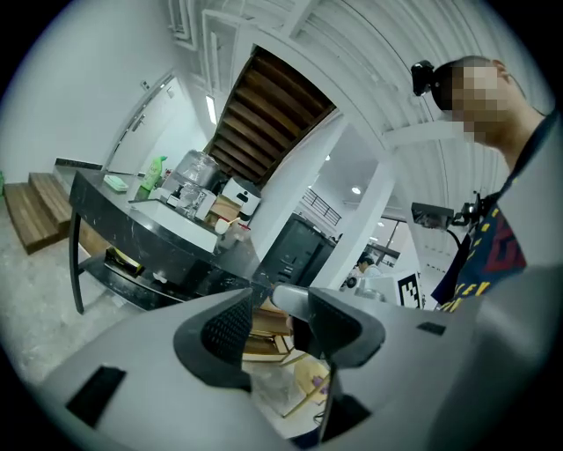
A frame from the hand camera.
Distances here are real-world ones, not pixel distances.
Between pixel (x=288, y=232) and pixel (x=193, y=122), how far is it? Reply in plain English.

They're about 4.14m apart.

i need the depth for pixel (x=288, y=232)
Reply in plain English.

Maybe 1.43m.

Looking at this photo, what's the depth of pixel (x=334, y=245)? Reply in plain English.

Pixel (x=334, y=245) sits about 1.80m away.

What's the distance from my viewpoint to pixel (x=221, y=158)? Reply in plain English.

The camera is 2.42m from pixel (x=221, y=158).

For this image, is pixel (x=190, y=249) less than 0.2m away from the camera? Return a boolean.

False

